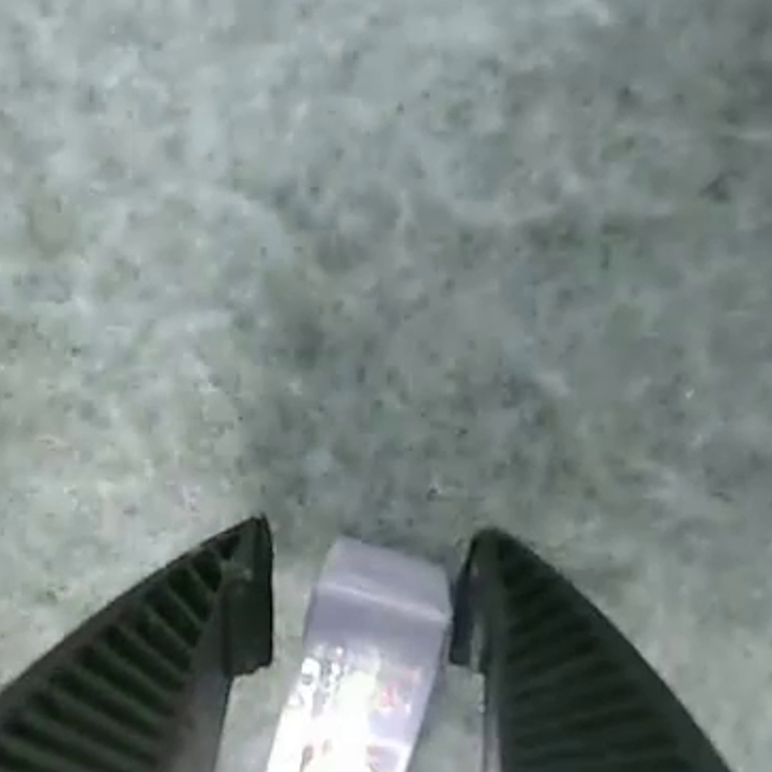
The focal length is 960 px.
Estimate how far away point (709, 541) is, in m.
0.12
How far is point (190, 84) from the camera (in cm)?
11.8
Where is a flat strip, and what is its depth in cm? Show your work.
Position in the image: (341, 739)
Edges: (280, 719), (411, 754)
Span in pixels = √((411 - 280)² + (754 - 719)²) = 136 px
Physical span ≈ 1.7 cm
Depth = focal length · physical span / span in pixels = 960 · 1.7 / 136 = 12.0 cm
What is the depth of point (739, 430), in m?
0.12
